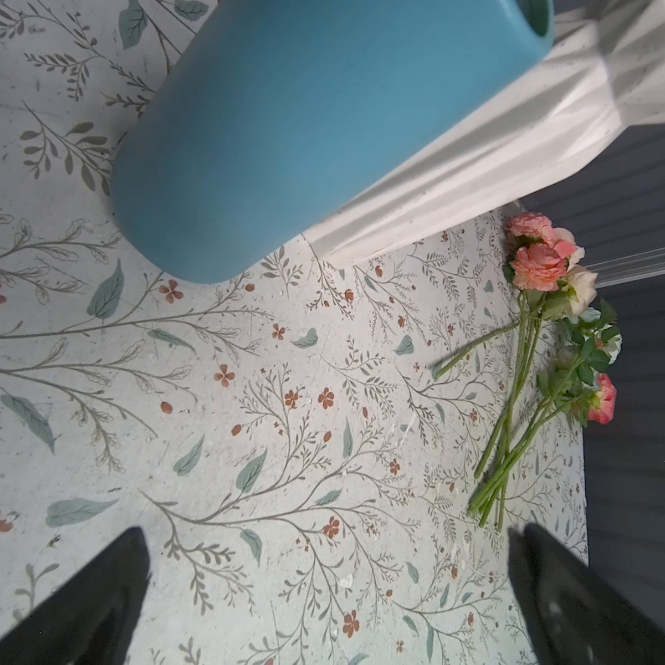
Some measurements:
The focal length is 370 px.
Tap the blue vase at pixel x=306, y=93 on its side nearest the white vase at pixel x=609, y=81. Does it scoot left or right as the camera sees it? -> Left.
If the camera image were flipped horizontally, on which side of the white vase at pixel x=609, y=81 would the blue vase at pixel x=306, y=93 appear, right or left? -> Right.
